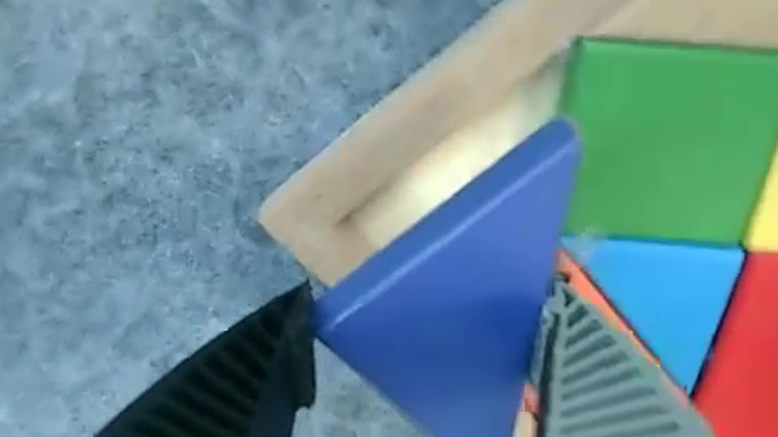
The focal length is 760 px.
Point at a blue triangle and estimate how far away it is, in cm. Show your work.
Location: (672, 289)
Endpoints: (586, 270), (720, 322)
Apparent span = √((720 - 586)² + (322 - 270)²) = 144 px
Physical span ≈ 2.8 cm
Distance = focal length · physical span / apparent span = 760 · 2.8 / 144 = 14.8 cm
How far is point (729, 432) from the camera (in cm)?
15.7
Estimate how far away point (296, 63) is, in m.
0.131
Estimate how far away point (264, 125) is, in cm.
13.6
